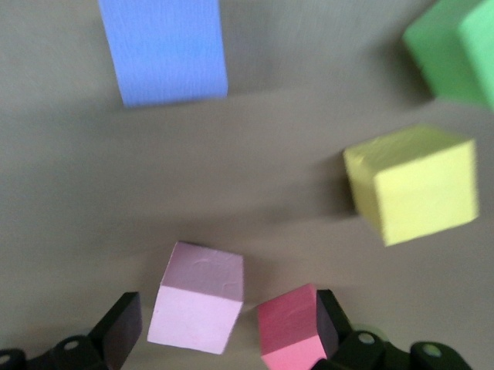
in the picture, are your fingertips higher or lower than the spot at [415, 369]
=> The fingertips are higher in the picture.
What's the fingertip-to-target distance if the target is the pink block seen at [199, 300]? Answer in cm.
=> I'd put it at 6.4 cm.
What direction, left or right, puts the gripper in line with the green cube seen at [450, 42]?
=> Right, I think.
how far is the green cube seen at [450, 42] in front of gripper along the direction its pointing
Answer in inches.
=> The green cube seen at [450, 42] is 0.8 in ahead.
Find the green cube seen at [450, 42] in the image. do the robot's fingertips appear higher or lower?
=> The robot's fingertips are lower in the image.
